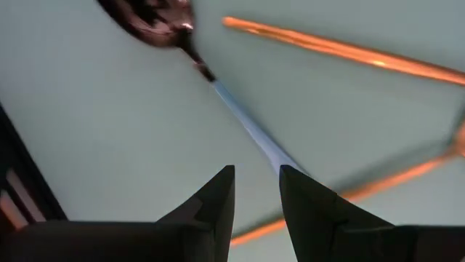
If you want to line up with the spoon at pixel <157, 20>, is it a left or a right move? left
What's the approach distance from the fingertips to the spoon at pixel <157, 20>? roughly 3.3 centimetres
camera view, up or down, to get the fingers pointed at the spoon at pixel <157, 20> up
